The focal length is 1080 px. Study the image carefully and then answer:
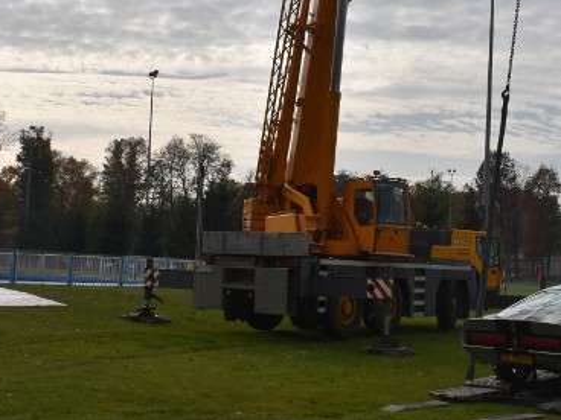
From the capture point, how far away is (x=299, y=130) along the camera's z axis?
22595 mm

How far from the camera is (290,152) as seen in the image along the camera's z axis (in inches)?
898

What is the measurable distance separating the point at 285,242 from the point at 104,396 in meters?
8.18

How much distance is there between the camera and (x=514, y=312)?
14.1 metres

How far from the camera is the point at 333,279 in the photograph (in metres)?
22.0

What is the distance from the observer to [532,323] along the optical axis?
13374 millimetres

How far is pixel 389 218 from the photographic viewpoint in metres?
23.7

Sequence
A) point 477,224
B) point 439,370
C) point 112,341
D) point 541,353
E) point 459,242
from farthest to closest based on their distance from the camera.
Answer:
point 477,224 → point 459,242 → point 112,341 → point 439,370 → point 541,353

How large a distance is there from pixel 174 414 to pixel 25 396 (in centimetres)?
222

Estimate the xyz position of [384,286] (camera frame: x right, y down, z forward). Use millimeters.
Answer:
(2231, 1641, 22955)

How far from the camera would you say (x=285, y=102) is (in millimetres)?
23098

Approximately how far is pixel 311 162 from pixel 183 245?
158 ft

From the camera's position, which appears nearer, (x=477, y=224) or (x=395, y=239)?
(x=395, y=239)

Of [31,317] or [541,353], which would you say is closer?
[541,353]

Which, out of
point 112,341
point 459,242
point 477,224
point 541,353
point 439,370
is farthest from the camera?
point 477,224

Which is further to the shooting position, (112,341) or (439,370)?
(112,341)

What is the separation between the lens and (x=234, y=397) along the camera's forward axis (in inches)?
563

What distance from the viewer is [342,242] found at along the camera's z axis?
907 inches

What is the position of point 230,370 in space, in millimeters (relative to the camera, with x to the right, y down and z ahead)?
(-762, 2542, 17445)

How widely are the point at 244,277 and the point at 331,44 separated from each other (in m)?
5.17

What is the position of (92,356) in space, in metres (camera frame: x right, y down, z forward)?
(-3.16, 2.49, 18.97)

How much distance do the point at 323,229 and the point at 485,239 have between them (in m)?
9.40

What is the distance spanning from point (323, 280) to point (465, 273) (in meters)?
4.97
